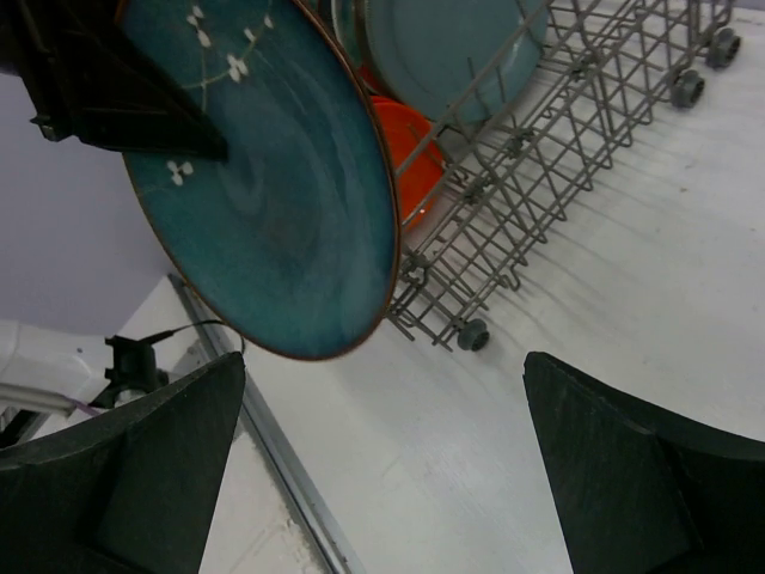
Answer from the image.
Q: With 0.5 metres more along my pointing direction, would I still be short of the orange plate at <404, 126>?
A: no
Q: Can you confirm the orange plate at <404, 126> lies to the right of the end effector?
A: yes
